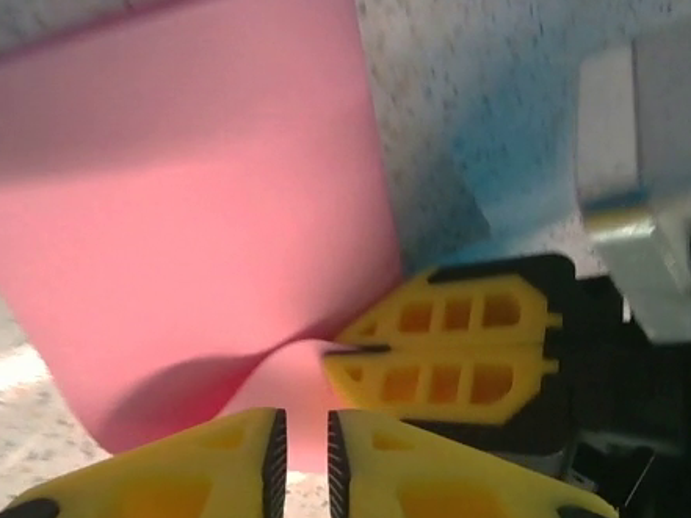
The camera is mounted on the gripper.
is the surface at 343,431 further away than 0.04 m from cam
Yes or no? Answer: yes
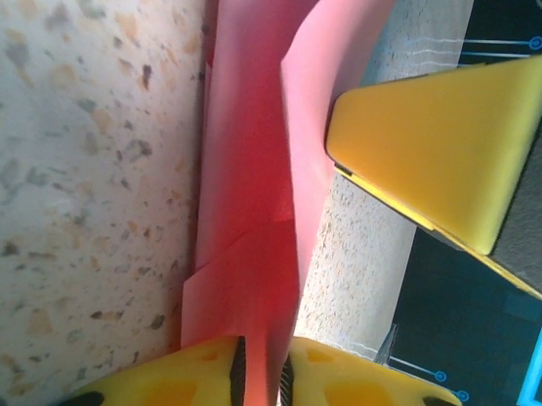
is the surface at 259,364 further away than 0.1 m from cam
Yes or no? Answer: no
